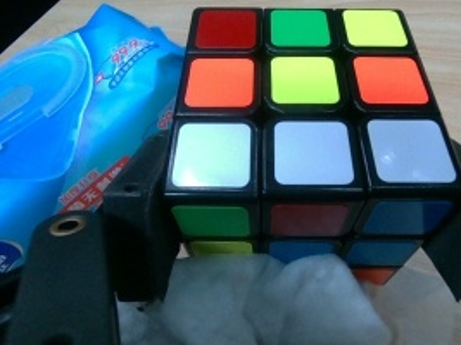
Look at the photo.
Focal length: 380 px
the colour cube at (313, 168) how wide A grasp on the colour cube at (313, 168) requires a jaw opening of about 5.8 cm.
